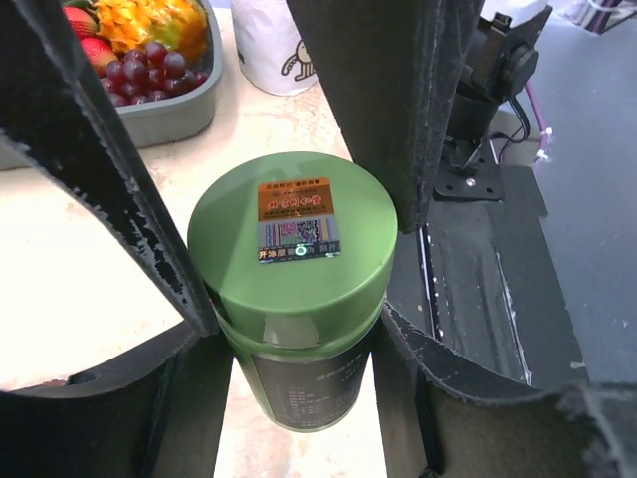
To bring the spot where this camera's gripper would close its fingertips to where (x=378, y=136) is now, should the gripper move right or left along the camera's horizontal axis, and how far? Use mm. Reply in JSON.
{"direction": "right", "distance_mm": 20}

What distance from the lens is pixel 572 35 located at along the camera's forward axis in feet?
1.84

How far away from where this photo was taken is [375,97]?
0.264ft

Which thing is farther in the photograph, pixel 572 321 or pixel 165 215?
pixel 572 321

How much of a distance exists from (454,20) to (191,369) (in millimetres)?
93

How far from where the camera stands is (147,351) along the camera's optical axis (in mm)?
90

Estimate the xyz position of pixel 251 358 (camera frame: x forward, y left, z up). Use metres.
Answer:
(0.103, 0.020, -0.031)

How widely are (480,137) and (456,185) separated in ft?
0.22

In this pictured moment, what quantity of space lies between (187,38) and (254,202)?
0.39 m

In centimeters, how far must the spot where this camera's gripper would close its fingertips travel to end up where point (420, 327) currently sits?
19.5

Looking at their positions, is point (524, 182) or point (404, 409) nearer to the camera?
point (404, 409)

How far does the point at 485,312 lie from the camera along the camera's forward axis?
320mm

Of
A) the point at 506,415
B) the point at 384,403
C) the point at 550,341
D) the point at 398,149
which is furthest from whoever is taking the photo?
the point at 550,341

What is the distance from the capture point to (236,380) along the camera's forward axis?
0.926 feet

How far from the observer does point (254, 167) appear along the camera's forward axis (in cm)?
10.5

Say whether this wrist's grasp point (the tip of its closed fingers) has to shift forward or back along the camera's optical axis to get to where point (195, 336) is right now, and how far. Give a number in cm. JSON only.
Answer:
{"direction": "back", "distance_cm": 4.8}

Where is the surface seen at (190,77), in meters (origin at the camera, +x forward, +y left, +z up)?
(0.388, 0.135, 0.166)

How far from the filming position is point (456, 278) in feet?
1.10

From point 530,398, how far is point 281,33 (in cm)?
43.2

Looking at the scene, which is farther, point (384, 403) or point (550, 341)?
point (550, 341)

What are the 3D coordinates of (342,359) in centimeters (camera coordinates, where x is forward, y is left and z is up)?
(10.6, -0.5, -3.2)

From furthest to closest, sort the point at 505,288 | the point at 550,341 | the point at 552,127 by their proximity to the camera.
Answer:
the point at 552,127
the point at 505,288
the point at 550,341

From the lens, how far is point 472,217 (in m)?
0.37

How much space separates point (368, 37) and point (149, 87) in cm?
36.5

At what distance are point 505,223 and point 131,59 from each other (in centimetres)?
38.8

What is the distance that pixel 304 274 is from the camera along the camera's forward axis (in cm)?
8.4

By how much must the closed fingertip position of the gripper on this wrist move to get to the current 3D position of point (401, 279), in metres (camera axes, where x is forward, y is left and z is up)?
(0.192, -0.075, -0.008)
